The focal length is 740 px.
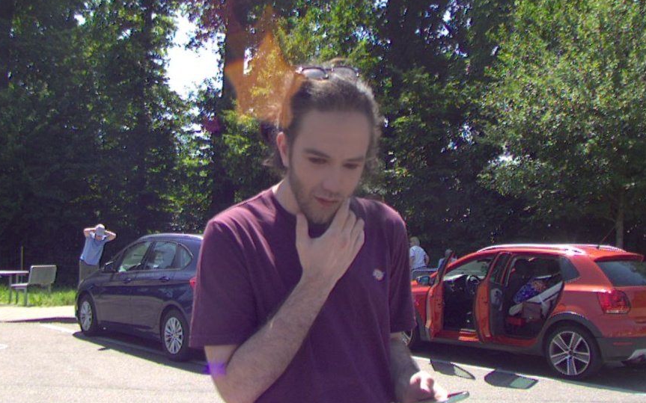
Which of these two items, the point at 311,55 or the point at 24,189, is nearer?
the point at 311,55

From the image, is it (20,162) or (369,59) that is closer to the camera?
(369,59)

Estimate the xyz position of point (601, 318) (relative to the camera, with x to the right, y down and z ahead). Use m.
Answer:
(2.95, 1.23, 8.56)

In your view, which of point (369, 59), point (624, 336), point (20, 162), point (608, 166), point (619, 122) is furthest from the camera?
point (20, 162)

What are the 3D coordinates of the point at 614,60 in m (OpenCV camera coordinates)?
(6.57, -3.09, 18.59)

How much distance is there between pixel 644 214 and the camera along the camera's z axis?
22.6 metres

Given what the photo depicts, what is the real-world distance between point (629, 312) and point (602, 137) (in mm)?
11840

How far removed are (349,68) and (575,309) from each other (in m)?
7.90

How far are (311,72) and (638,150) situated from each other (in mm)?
17810

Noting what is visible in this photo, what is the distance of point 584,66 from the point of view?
1902 cm

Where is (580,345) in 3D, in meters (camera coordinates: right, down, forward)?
(2.78, 1.54, 8.69)

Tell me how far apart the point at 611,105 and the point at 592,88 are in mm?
1505

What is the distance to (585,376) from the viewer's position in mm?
8652

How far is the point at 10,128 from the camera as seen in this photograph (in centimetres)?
2545

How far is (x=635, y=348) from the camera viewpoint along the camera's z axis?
8445 millimetres

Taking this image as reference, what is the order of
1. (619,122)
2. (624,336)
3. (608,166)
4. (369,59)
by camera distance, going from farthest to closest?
(608,166) > (619,122) > (624,336) > (369,59)

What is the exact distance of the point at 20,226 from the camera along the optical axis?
28871mm

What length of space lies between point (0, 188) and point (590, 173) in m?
18.4

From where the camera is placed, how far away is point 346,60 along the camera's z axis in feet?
5.01

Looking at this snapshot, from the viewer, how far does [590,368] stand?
8.54m

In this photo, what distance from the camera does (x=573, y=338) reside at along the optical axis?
29.7 ft

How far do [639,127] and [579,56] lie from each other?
2.19 metres
